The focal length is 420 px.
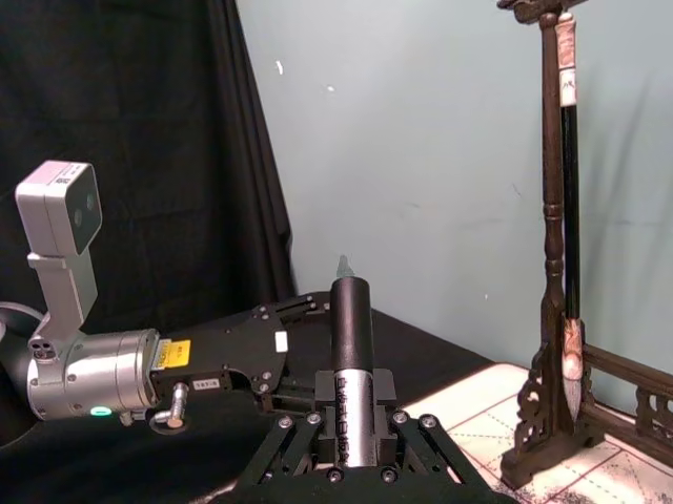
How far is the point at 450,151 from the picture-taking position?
49.6 centimetres

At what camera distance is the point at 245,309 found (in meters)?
0.983

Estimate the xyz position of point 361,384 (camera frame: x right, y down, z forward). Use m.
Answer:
(0.010, 0.050, 0.155)

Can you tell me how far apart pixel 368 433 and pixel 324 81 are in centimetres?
64.9

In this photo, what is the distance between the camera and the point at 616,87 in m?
0.326

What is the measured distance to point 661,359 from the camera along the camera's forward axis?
0.343m

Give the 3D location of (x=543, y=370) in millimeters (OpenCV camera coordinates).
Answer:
(157, 89, 309)

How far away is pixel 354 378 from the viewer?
15.6 centimetres

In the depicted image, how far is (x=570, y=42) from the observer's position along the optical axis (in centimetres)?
23.3

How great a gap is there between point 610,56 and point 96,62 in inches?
31.56

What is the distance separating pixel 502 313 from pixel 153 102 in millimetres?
743

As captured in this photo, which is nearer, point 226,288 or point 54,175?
point 54,175

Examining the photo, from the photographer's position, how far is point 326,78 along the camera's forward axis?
27.01 inches

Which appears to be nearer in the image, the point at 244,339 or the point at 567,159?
the point at 567,159

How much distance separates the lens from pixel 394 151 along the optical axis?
58.2 centimetres

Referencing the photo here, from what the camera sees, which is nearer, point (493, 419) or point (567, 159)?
point (567, 159)

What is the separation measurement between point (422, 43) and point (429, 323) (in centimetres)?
37.2

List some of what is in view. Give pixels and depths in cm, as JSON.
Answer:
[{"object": "marker", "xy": [351, 336], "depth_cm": 16.5}]
